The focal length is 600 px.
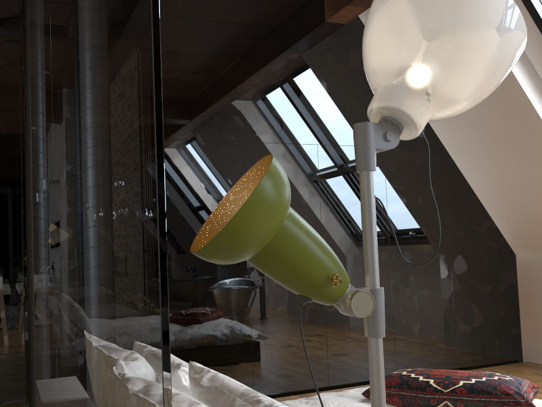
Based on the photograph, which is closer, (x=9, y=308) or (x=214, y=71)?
(x=9, y=308)

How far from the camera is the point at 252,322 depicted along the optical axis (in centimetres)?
467

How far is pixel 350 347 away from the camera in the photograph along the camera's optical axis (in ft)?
16.4

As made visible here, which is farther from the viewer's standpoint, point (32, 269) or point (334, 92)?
point (334, 92)

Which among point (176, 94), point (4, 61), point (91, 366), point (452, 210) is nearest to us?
point (91, 366)

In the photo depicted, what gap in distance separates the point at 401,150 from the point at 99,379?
4.62m

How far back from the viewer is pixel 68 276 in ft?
5.07

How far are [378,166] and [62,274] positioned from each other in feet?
12.9

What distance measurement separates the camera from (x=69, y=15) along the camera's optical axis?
1.46 meters

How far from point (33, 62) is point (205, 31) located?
196 cm

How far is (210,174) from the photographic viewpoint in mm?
4627

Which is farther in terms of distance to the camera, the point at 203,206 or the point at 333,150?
the point at 333,150

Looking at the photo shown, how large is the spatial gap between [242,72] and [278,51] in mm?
381

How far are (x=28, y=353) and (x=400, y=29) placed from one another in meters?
3.78

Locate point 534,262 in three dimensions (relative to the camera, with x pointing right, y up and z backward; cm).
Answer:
(244, -55, -564)

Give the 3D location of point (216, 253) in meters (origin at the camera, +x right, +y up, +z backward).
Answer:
(-0.07, -0.07, -0.81)

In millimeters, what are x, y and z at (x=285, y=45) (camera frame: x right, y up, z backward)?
(122, 1301, -5000)

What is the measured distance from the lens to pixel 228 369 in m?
4.55

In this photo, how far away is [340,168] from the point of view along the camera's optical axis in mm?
5110

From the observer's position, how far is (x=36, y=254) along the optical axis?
117 inches

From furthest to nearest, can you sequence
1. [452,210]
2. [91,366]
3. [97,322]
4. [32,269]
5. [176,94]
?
[452,210] > [176,94] > [32,269] > [91,366] > [97,322]

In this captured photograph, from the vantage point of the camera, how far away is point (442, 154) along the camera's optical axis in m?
5.58

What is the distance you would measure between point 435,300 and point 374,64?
187 inches
